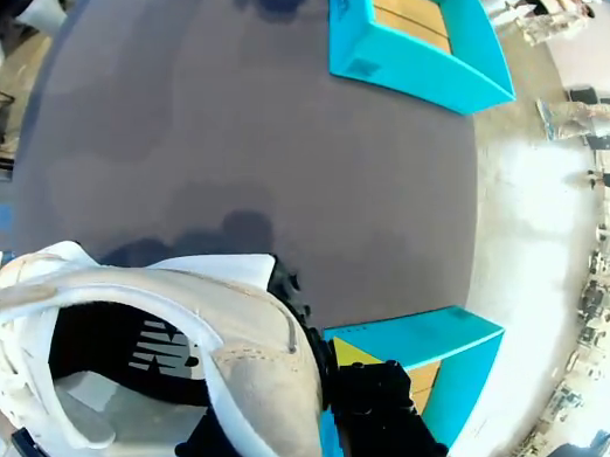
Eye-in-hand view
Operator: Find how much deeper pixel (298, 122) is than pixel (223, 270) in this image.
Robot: 8.7 inches.
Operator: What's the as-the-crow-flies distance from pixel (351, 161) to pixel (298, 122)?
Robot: 3.9 inches.
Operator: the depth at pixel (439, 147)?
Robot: 15.5 inches.
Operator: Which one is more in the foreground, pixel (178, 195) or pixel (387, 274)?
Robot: Pixel (178, 195).
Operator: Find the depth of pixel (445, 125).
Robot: 15.5 inches.
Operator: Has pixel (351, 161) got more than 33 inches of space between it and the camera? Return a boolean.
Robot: False
